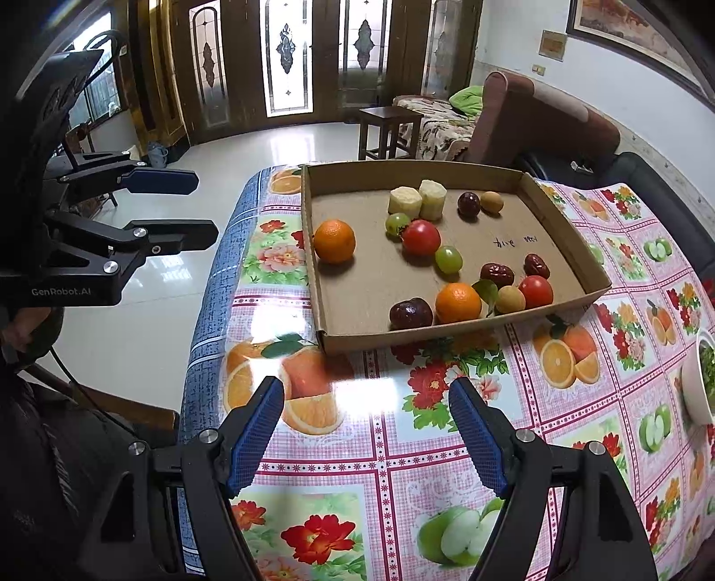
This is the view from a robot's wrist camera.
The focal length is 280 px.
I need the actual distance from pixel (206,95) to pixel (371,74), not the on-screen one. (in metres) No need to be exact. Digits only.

1.8

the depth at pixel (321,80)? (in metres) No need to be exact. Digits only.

2.1

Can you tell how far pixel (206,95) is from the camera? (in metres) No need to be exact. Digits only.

1.9

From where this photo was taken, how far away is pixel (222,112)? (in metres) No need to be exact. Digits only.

2.2

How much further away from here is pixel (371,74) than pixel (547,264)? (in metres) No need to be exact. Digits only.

1.9

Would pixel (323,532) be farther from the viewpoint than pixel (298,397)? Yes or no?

No.

